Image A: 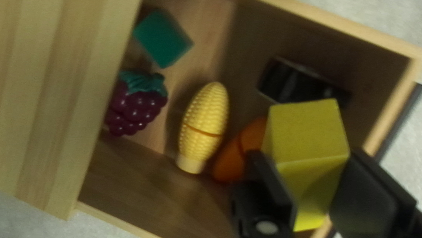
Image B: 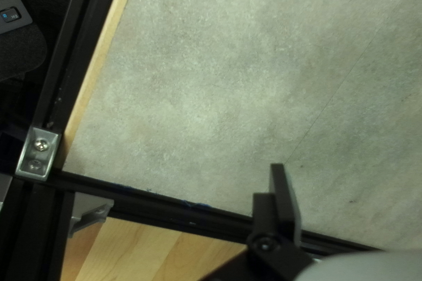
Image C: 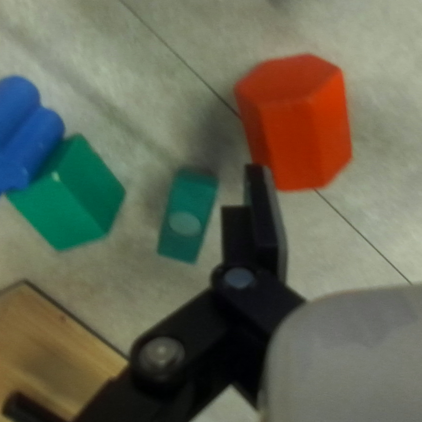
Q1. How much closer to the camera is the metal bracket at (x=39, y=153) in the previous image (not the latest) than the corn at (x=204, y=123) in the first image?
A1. 7.2 cm

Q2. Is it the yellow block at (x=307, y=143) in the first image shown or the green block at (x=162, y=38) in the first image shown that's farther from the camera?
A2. The green block

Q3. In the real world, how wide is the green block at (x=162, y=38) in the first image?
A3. Roughly 4.0 cm

